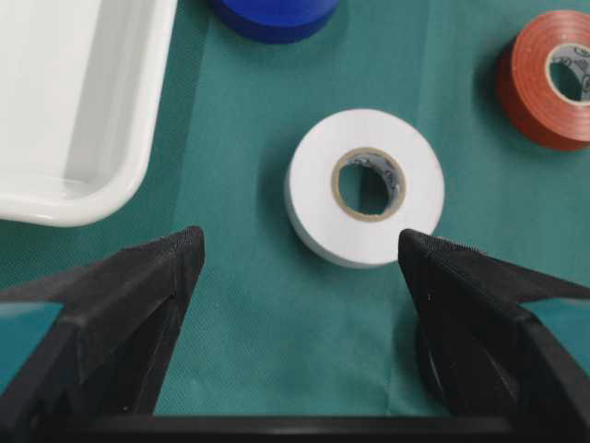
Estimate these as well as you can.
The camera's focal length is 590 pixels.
From the viewpoint of this photo, the surface at (548,65) is 12.8 in away.
The camera sees the surface at (53,281) at a depth of 4.5 in.
The surface at (553,98) sits 11.9 in from the camera.
Depth comparison of the surface at (172,343) and the white roll at (365,185): the farther is the white roll at (365,185).
The range from the camera to the surface at (230,412) is 10.3 in.
In the real scene, the surface at (53,281) and the white roll at (365,185) are separated by 7.9 in, point to point.
The estimated distance from the surface at (230,412) to the surface at (276,394) is 0.9 in.
